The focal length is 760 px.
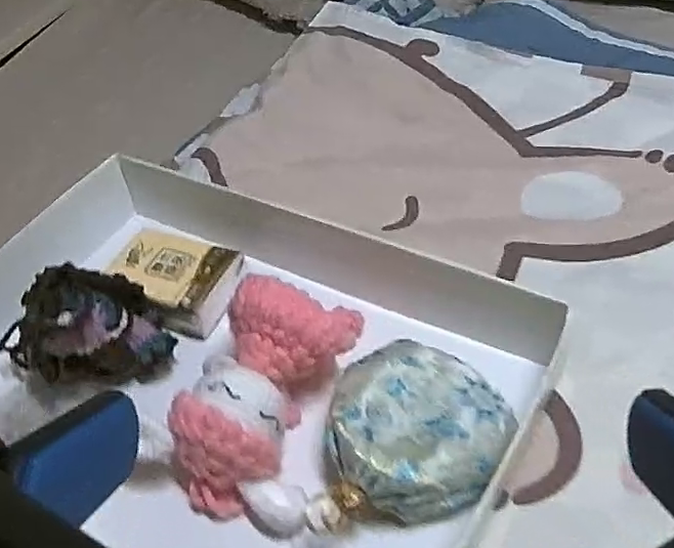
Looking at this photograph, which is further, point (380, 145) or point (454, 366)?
point (380, 145)

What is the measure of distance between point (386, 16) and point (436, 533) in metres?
0.462

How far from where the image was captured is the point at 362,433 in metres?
0.334

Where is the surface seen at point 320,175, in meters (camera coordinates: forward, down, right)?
(0.527, -0.068, -0.012)

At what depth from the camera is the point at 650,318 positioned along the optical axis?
391mm

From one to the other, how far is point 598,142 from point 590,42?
0.122m

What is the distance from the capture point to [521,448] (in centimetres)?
33.4

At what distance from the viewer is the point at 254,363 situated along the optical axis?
1.185 ft

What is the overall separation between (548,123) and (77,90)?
44.0 centimetres

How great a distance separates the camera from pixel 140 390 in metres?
0.411

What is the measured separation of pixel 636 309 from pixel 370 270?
149 mm

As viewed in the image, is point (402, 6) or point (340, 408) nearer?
point (340, 408)

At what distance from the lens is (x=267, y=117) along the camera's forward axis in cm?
55.0

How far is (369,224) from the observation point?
0.495 metres

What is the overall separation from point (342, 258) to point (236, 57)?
1.117ft

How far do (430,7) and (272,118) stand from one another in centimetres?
19.9

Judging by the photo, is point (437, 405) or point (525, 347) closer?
point (437, 405)

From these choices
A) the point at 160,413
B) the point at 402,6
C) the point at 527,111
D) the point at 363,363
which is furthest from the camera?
the point at 402,6

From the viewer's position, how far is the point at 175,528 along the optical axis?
0.350m

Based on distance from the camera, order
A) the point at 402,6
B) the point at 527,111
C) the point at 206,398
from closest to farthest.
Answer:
the point at 206,398 < the point at 527,111 < the point at 402,6

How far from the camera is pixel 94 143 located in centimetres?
62.8

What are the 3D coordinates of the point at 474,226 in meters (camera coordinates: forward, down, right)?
(0.472, -0.029, 0.086)

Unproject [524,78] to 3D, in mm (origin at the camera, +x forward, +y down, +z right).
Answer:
(546, -145, 140)
